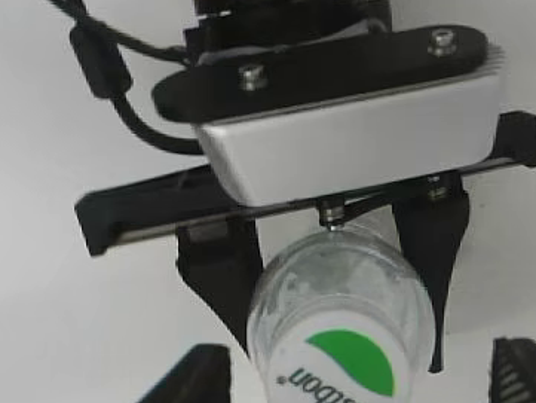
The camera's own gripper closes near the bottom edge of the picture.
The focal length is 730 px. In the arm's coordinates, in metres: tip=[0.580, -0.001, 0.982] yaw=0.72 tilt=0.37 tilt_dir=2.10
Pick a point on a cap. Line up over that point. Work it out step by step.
Cap: at (331, 382)
Spot straight below the gripper: (349, 347)
Error right in the image ≈ -0.004 m
Error up in the image ≈ -0.008 m
Image right, in the arm's axes = (cos(yaw), sin(yaw)) = (cos(0.72), sin(0.72)) = (0.752, 0.659)
Image up, in the arm's axes = (-sin(yaw), cos(yaw)) = (-0.659, 0.752)
Move = error right × image right + error up × image up = -0.004 × (0.752, 0.659) + (-0.008) × (-0.659, 0.752) = (0.002, -0.009) m
New position = tip + move = (0.580, -0.001) + (0.002, -0.009) = (0.582, -0.010) m
Distance to move = √(0.002² + (-0.009)²) = 0.009 m
Already lined up (within 0.02 m)? 0.009 < 0.02, so yes
